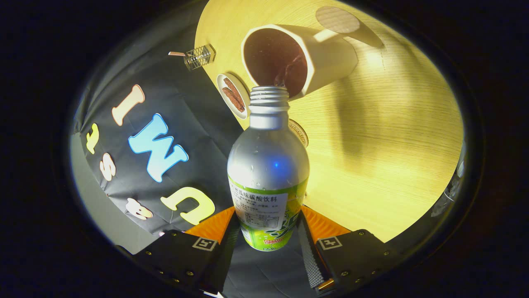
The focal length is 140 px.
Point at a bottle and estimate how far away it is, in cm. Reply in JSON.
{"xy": [269, 157], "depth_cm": 7.8}
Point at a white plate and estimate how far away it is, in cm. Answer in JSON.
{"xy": [223, 75], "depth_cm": 37.7}
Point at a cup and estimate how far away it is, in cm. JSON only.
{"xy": [311, 75], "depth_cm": 7.8}
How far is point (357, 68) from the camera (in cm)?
11.4
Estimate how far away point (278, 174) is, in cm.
7.8
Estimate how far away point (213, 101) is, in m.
0.64
